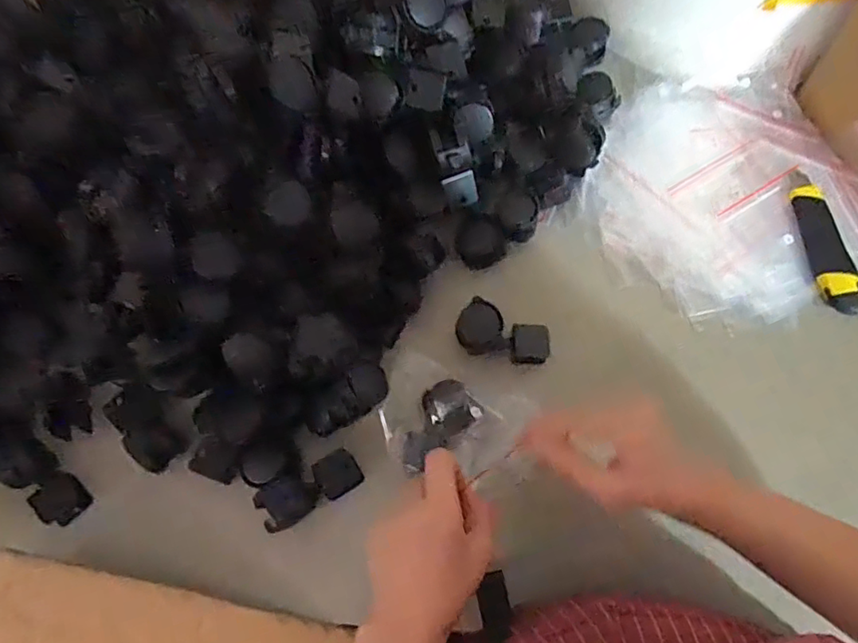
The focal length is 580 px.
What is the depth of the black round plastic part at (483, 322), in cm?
53.5
